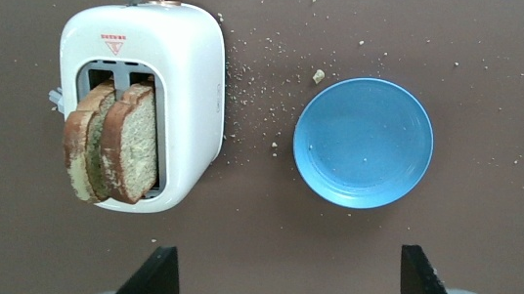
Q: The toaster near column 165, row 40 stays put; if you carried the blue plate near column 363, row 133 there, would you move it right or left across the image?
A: left
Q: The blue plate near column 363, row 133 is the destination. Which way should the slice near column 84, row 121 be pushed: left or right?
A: right
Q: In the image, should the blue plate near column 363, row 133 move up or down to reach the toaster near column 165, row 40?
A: up
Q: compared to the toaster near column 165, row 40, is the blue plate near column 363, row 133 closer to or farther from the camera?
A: farther
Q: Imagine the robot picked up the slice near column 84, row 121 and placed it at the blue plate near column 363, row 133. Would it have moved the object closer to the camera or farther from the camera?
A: farther
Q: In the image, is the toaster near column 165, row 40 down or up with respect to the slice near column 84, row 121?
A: up
